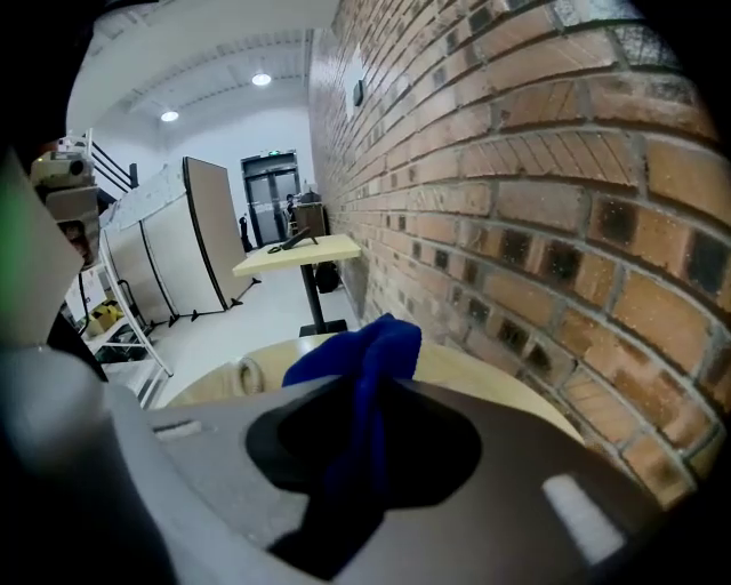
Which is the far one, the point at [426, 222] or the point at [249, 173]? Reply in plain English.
Looks like the point at [249, 173].
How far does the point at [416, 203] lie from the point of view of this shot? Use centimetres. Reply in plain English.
The point at [416, 203] sits about 38.2 cm away.
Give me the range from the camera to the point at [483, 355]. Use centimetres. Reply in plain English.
27.1 cm, roughly.
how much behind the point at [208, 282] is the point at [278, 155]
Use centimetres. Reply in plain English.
About 269.1 cm.
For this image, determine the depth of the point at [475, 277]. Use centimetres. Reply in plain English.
Maybe 26.5 cm.
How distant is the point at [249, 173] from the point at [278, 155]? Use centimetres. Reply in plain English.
It's about 107.1 cm.
